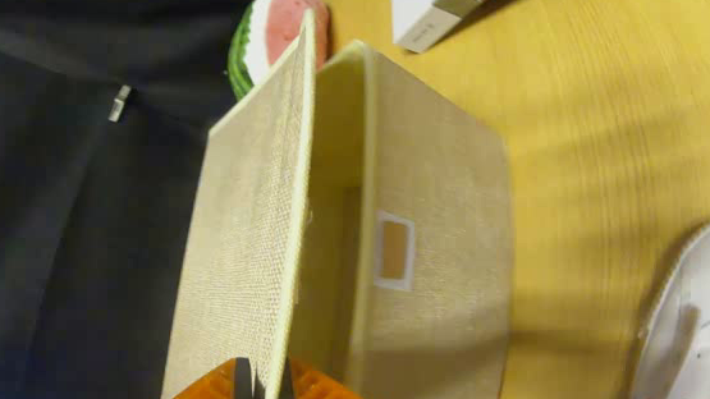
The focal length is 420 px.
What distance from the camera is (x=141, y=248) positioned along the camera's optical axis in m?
0.970

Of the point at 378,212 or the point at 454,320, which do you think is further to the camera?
the point at 454,320

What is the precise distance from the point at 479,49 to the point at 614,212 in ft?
0.752

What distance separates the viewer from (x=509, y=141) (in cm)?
33.9

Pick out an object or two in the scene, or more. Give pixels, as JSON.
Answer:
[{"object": "box lid", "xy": [239, 228]}]

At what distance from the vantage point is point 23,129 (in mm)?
831

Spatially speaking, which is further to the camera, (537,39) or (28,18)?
(28,18)

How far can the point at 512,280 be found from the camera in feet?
0.972

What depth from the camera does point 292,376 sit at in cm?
12.2

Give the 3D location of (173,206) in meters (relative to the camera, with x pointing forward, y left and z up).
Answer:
(1.038, 0.478, -0.023)

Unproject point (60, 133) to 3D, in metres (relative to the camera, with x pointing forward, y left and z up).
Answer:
(0.891, 0.760, 0.202)

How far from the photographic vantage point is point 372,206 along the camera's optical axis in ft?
0.620

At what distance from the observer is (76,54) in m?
0.876

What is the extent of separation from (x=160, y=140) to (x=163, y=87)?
167 mm

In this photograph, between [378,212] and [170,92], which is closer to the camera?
[378,212]

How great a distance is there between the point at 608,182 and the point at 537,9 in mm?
200

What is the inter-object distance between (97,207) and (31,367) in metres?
0.520

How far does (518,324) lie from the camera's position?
285mm
